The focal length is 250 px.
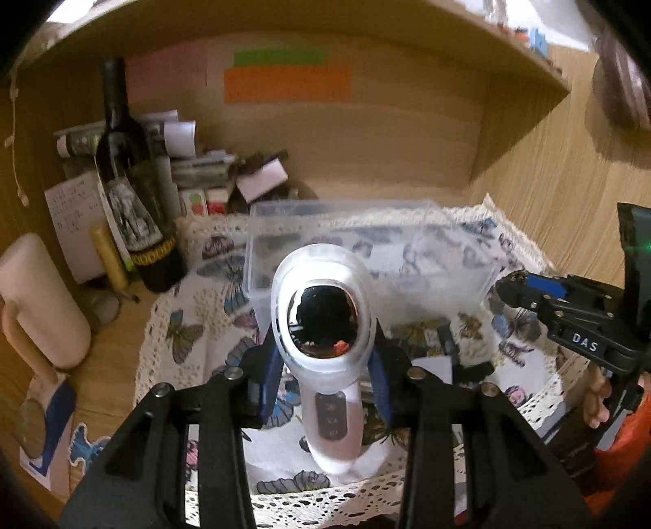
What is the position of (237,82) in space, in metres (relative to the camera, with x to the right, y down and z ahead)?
(-0.138, -0.284, 0.301)

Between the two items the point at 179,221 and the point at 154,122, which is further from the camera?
the point at 179,221

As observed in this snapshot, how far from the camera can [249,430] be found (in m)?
0.159

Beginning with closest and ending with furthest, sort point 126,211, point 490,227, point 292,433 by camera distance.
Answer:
point 292,433 → point 126,211 → point 490,227

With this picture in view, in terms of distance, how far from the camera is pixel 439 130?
42.3 cm

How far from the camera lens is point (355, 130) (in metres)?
0.399

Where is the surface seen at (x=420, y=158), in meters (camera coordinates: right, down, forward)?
(0.195, -0.216, 0.457)

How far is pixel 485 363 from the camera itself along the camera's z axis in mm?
206

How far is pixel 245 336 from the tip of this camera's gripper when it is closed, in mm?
135

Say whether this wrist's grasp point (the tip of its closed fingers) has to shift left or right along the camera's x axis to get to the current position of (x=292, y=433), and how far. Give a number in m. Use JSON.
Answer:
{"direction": "left", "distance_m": 0.026}

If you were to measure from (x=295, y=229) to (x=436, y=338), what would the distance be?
0.816 ft

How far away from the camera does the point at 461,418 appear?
2.43 inches

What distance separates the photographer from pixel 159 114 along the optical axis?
0.663 feet

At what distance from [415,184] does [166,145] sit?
1.526 feet

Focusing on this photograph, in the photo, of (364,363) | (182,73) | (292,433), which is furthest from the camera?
(182,73)

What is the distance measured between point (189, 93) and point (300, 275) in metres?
0.396

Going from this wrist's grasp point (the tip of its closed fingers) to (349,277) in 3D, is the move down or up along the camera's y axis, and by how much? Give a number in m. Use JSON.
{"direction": "up", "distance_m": 0.029}

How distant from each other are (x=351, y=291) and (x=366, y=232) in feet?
1.042

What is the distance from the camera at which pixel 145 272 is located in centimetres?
25.2

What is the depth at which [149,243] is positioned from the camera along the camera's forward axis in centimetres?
23.4

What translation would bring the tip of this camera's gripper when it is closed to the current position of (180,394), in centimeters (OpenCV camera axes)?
(-5.1, 1.1, -6.2)

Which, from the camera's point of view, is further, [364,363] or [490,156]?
[490,156]

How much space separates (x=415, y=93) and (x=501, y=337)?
42.9 centimetres

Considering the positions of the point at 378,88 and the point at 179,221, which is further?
the point at 378,88

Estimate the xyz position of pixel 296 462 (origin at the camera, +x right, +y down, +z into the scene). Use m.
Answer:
(-0.021, 0.148, 0.142)

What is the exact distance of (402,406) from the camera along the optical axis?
0.215ft
